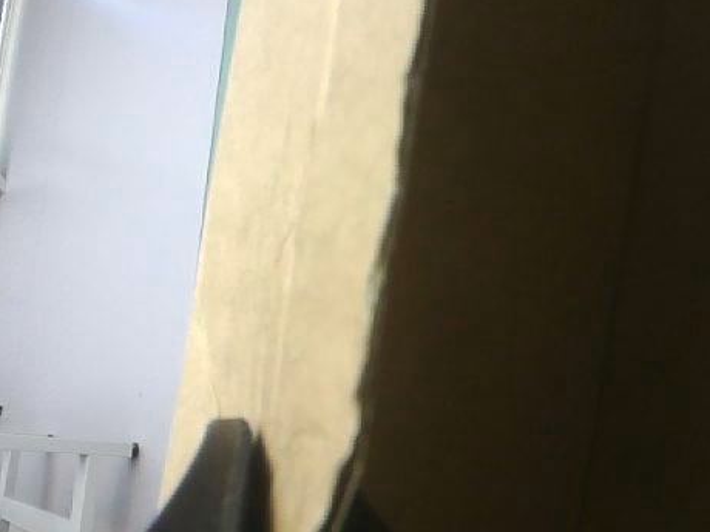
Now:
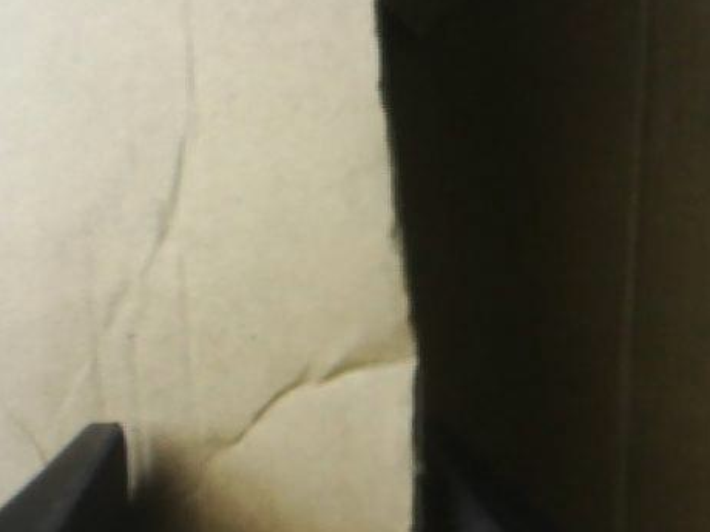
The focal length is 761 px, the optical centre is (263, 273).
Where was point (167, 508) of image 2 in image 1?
moved
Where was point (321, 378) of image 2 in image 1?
moved
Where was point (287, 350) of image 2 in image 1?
moved
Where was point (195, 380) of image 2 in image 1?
moved
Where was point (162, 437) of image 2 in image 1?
moved
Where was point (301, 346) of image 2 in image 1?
moved
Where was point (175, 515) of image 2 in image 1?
moved
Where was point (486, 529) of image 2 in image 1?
on the gripper
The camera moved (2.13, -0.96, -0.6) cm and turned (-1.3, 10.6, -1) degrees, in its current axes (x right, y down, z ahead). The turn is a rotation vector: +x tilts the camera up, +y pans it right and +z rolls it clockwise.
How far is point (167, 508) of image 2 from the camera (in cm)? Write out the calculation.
Same point in image 1: it moved, so can't triangulate
Depth by eye: about 11.3 cm
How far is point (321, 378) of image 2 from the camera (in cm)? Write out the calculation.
Same point in image 1: it moved, so can't triangulate
Depth by eye: about 10.0 cm
